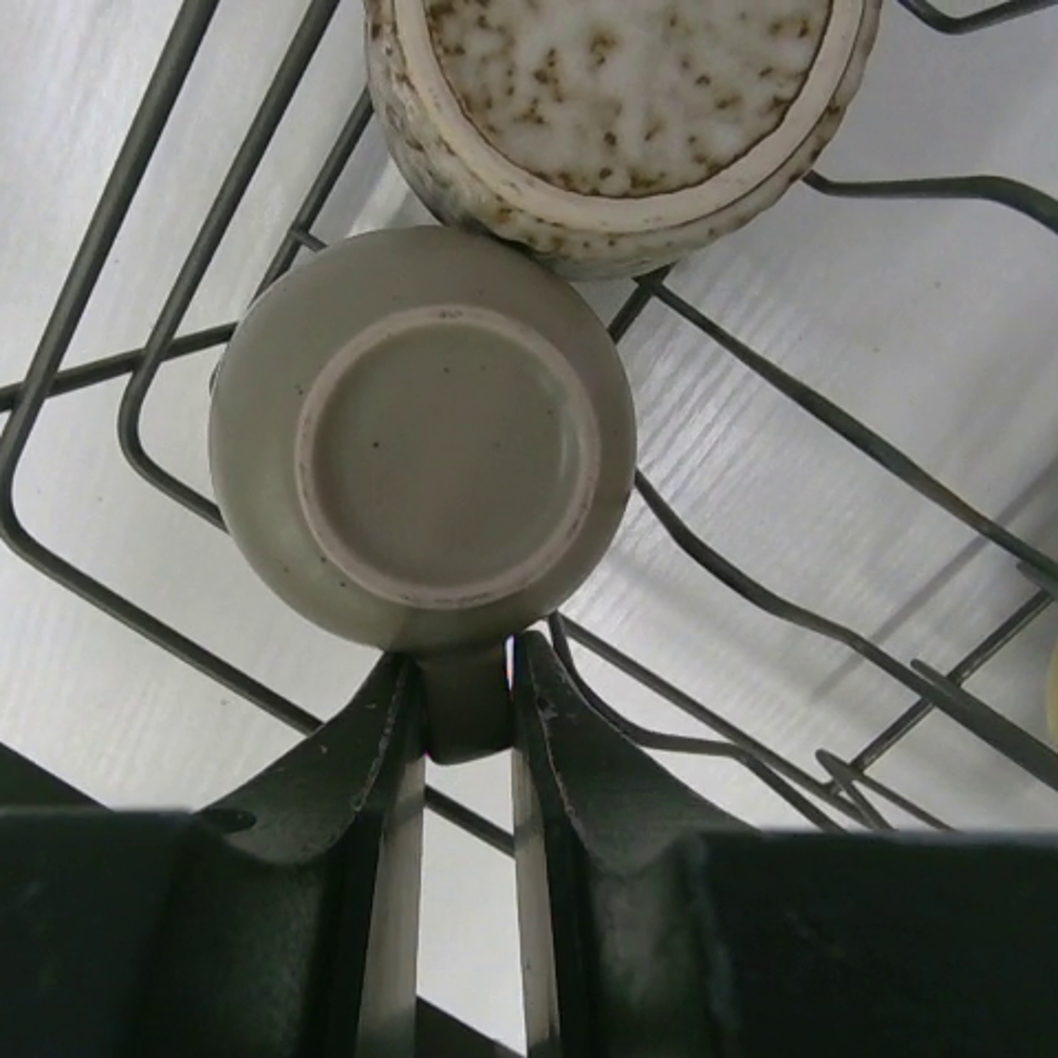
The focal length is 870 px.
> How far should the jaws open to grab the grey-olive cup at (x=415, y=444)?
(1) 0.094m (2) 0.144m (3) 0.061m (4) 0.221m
3
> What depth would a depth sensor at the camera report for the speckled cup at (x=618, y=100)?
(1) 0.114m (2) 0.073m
1
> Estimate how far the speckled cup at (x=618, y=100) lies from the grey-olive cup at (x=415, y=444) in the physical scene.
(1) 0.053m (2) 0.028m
1
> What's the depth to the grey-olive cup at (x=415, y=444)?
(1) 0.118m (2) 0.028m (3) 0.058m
1
